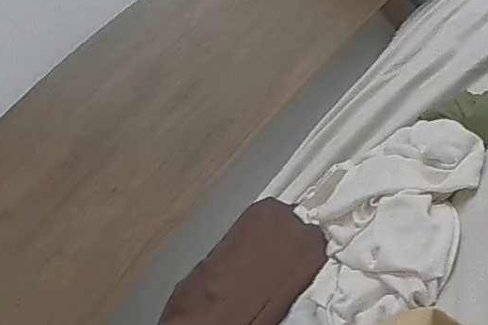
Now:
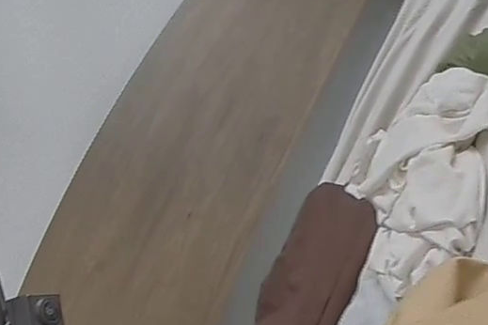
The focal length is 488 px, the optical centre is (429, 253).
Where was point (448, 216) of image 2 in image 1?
[415, 265]
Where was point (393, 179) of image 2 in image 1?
[357, 213]
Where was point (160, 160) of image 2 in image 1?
[101, 124]
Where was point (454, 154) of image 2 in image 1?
[431, 204]
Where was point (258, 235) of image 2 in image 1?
[178, 232]
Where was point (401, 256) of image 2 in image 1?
[351, 294]
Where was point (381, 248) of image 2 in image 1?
[327, 280]
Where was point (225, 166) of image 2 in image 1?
[165, 152]
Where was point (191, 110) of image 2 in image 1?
[148, 84]
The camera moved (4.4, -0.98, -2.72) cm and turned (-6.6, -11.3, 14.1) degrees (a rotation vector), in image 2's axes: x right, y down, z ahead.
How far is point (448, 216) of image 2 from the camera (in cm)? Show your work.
Same point in image 1: (415, 265)
Lens distortion: small
With the camera's turn undone = (415, 265) rotated by (6.6, 11.3, -14.1) degrees = (508, 200)
Parallax in x = 508 - 448 = 60 px
Pixels from centre = 508 - 429 = 79 px
Depth = (focal length * move right - pixels from centre * move ahead) / parallax = (488 * 4.4 - 79 * (-2.72)) / 60 = (2147.2 - (-214.88)) / 60 = 2362.08 / 60 = 39.4 cm
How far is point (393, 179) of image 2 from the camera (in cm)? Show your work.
Same point in image 1: (357, 213)
Lens distortion: small
With the camera's turn undone = (357, 213) rotated by (6.6, 11.3, -14.1) degrees = (438, 164)
Parallax in x = 438 - 393 = 45 px
Pixels from centre = 438 - 429 = 9 px
Depth = (focal length * move right - pixels from centre * move ahead) / parallax = (488 * 4.4 - 9 * (-2.72)) / 45 = (2147.2 - (-24.48)) / 45 = 2171.68 / 45 = 48.3 cm
